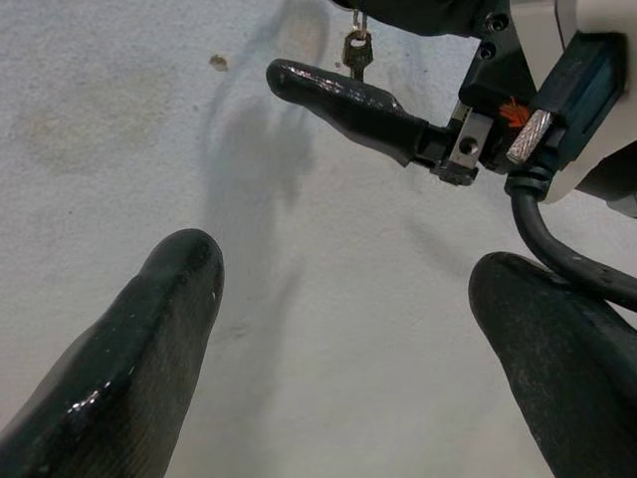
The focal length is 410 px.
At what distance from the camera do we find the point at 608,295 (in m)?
0.07

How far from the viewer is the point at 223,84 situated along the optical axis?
0.20 metres

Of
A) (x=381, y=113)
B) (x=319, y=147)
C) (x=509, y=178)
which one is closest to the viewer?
(x=509, y=178)

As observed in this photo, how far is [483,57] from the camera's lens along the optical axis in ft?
0.41

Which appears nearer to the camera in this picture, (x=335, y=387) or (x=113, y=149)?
(x=113, y=149)

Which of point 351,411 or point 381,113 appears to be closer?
point 381,113

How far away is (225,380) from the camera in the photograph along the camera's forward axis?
318 mm

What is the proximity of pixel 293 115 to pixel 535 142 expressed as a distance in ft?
0.51

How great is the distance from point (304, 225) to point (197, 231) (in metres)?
0.17

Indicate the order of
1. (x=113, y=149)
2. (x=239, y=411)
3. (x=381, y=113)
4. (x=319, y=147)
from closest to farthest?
(x=381, y=113)
(x=113, y=149)
(x=319, y=147)
(x=239, y=411)

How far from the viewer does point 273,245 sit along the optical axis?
263 millimetres

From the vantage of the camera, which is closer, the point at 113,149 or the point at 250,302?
the point at 113,149

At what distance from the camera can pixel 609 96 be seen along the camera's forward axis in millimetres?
87

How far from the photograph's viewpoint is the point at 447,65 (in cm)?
22.8

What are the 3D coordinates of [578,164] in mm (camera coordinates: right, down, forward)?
(67, -20, 106)

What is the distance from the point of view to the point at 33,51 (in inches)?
6.75

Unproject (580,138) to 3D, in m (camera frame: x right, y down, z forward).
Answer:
(0.056, -0.022, 0.088)

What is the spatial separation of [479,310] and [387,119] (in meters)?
0.07

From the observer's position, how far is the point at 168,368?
0.224ft

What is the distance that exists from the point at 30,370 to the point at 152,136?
18.0 cm

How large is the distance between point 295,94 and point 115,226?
0.14m

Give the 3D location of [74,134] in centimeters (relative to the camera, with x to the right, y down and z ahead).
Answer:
(-12.0, -5.1, 19.3)

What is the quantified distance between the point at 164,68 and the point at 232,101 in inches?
1.37
